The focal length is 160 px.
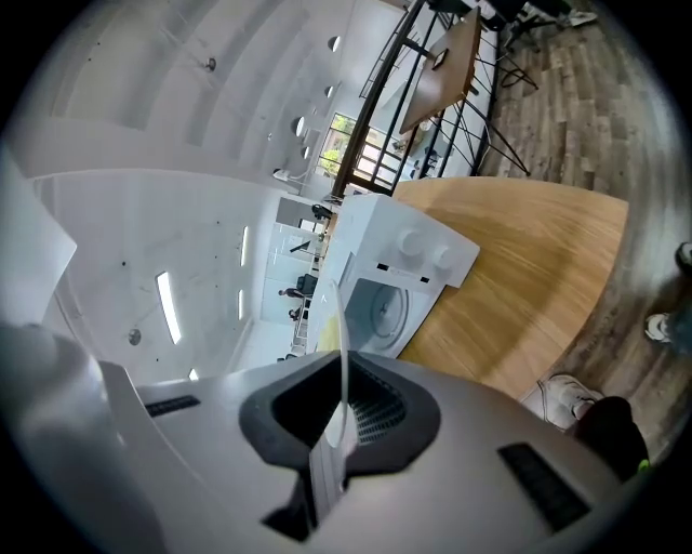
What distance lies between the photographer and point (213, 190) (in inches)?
106.03

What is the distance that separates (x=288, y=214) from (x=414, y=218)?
17.411 feet

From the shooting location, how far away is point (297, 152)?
4686 millimetres

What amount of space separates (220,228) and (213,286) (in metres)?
1.58

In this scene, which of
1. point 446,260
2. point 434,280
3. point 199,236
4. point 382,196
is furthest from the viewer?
point 199,236

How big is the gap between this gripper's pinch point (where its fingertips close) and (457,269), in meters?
0.29

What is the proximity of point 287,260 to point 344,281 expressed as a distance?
5.23 metres

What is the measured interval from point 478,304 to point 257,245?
556.2cm

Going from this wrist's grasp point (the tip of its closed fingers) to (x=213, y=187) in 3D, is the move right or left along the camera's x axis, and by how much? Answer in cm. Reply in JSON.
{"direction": "left", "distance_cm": 282.4}

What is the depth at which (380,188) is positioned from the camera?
1.06 metres

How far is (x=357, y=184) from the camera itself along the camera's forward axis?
1.05m

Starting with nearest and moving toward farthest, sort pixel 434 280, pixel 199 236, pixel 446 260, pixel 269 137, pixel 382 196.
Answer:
pixel 382 196, pixel 446 260, pixel 434 280, pixel 199 236, pixel 269 137

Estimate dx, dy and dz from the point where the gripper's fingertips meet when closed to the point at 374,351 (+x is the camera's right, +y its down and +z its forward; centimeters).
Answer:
(9.5, 19.2, 37.6)

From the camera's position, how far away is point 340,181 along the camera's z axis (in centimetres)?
101.0

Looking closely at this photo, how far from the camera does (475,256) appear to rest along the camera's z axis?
273 millimetres

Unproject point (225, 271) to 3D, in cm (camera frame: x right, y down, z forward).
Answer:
(-360.4, -7.4, 418.6)

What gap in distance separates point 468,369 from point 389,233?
0.30 meters

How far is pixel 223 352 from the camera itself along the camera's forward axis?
14.008 feet

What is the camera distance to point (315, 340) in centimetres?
40.0

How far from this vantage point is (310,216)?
497.2 cm

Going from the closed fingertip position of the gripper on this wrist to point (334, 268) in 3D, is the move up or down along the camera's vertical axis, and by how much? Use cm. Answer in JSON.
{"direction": "up", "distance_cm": 6.3}

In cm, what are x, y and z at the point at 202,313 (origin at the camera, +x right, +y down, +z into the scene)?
(-378.9, 104.5, 339.8)

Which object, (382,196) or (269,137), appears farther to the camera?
(269,137)

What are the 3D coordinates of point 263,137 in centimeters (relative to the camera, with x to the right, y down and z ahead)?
(-217.8, -353.7, 323.9)

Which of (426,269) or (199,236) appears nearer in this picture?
(426,269)

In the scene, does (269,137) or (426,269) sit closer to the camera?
(426,269)

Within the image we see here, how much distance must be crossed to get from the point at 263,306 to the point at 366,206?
20.703 ft
